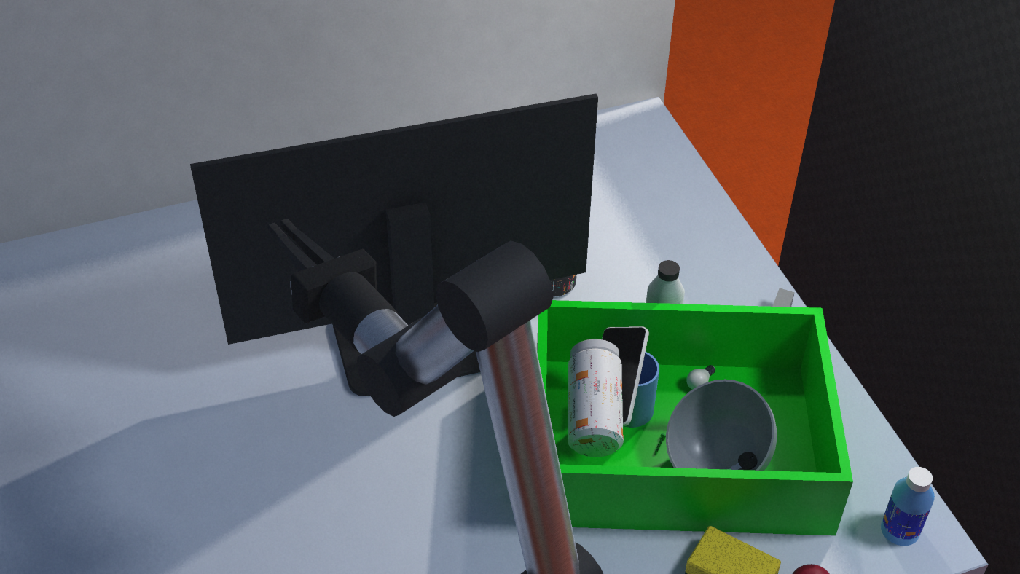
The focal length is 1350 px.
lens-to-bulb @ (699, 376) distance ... 1.93 m.
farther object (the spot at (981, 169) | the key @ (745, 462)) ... The spot at (981, 169).
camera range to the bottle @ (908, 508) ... 1.71 m.
